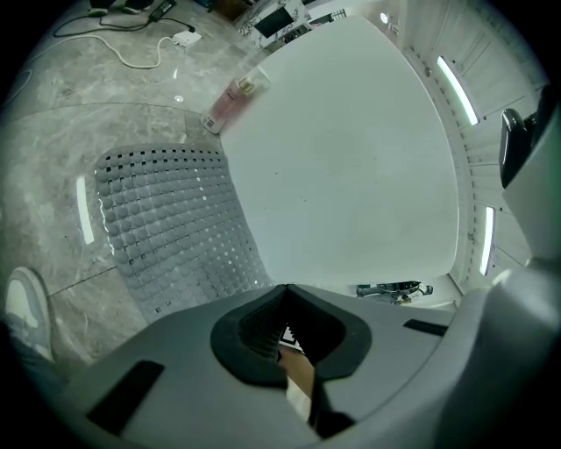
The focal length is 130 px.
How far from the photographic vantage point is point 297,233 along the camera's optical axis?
14.09 inches

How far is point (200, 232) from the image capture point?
30.7cm

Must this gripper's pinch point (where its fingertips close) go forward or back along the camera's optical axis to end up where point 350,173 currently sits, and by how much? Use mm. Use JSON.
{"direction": "forward", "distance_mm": 140}

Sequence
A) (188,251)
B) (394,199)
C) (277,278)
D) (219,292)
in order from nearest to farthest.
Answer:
(394,199)
(188,251)
(219,292)
(277,278)

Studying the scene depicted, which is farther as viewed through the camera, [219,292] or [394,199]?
[219,292]

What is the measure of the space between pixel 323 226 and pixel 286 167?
174 mm

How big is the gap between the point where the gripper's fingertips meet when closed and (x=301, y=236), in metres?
0.25

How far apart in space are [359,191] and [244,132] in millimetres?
350

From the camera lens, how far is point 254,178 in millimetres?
373

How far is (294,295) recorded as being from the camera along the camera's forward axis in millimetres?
92

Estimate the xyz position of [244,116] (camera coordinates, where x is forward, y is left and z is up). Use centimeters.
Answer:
(32.6, 11.1, 31.5)

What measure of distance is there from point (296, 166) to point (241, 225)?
0.25m

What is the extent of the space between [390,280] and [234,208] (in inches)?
19.43

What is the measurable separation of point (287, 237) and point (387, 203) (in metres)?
0.26

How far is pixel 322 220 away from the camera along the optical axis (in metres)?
0.31

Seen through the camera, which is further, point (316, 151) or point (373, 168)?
point (316, 151)

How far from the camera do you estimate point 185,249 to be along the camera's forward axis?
0.880ft

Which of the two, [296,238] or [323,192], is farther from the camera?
[296,238]

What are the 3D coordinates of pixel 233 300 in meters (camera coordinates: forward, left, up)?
(0.078, 0.032, -0.052)

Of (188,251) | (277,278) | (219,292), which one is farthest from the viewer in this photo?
(277,278)

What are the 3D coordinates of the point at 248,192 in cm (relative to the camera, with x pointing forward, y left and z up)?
(40.0, 10.3, 9.2)

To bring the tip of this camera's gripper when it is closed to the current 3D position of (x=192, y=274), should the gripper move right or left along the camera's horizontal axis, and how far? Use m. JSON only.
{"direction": "left", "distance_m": 0.219}

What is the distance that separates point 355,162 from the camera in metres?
0.24

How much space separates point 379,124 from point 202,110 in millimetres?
532

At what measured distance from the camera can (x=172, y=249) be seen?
9.60 inches

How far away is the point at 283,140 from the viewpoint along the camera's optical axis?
29.8 centimetres

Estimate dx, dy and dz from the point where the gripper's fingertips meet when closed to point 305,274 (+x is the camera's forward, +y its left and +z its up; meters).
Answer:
(0.282, -0.066, -0.111)
